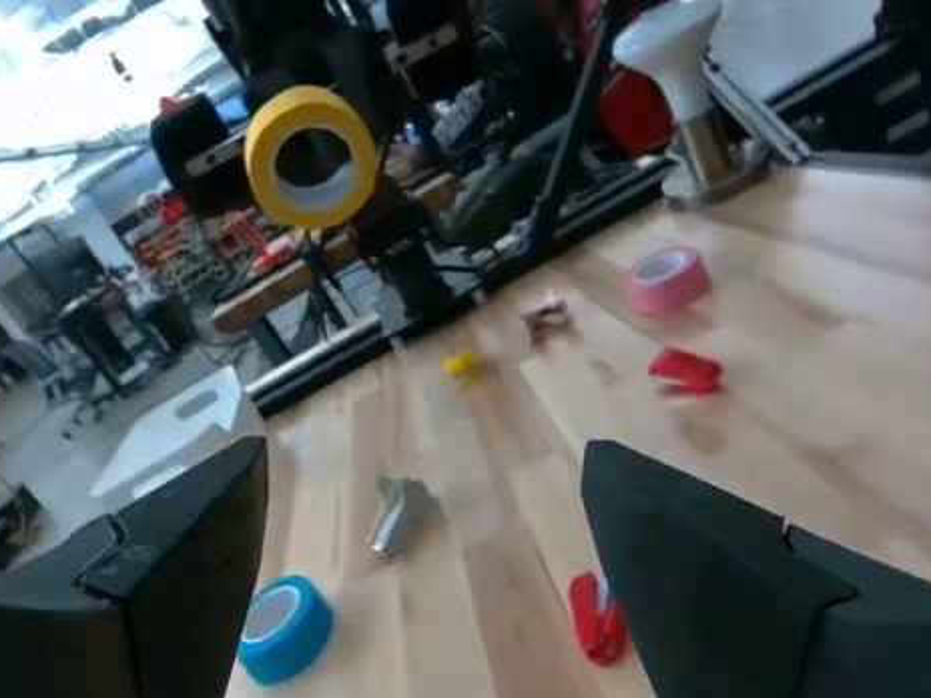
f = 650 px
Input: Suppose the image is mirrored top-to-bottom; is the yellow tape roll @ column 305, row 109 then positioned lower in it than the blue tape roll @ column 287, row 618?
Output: Yes.
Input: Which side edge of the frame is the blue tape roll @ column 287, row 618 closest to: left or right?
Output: Left.
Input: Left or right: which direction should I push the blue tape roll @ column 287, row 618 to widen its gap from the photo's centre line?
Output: Left.
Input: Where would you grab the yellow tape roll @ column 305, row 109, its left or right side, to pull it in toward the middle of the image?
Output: Right.
